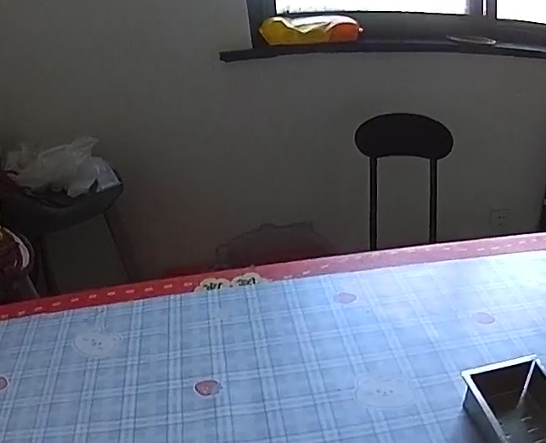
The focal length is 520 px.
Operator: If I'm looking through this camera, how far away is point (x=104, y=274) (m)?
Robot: 1.47m
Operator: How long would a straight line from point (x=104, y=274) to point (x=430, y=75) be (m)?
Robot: 1.10m
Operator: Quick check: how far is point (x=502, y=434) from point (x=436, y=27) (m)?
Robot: 1.36m
